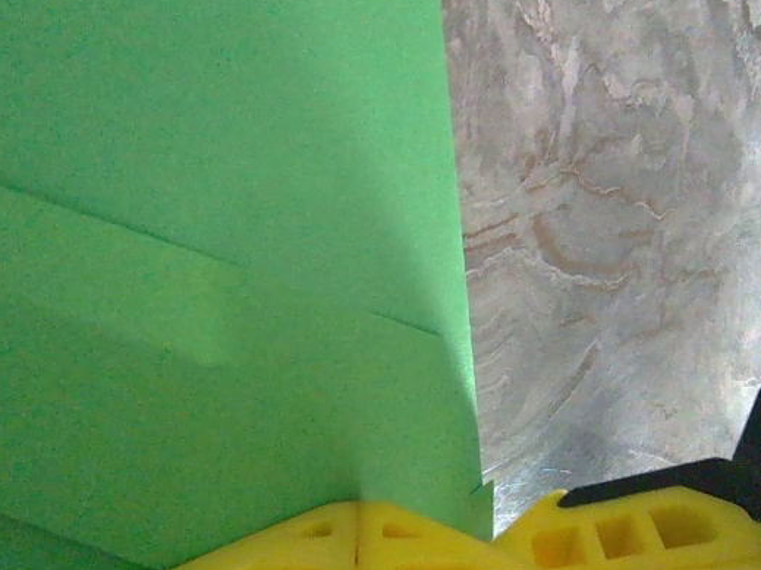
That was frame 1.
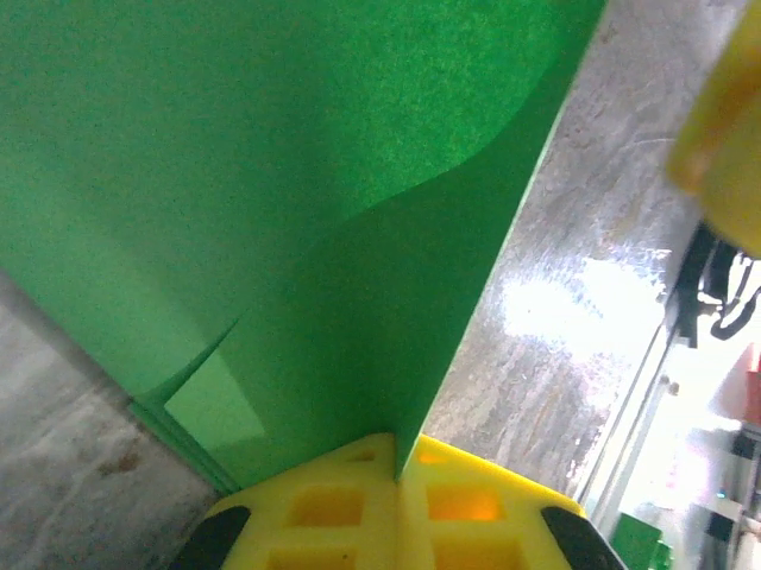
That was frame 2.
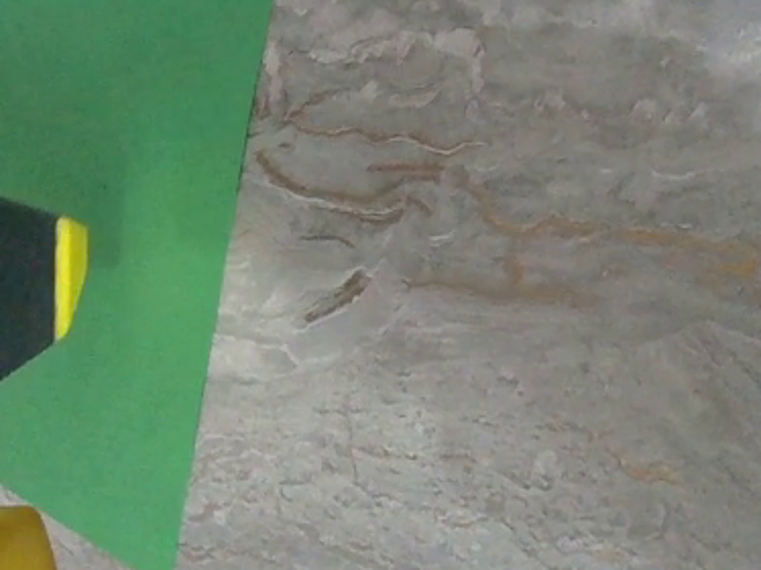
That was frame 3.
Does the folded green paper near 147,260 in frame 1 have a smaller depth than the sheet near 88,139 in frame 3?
yes

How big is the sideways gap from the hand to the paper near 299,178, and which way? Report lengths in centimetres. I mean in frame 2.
1.4 centimeters to the left

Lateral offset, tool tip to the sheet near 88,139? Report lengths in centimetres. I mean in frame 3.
11.8 centimeters to the left

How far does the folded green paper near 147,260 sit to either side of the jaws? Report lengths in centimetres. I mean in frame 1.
2.1 centimeters to the left

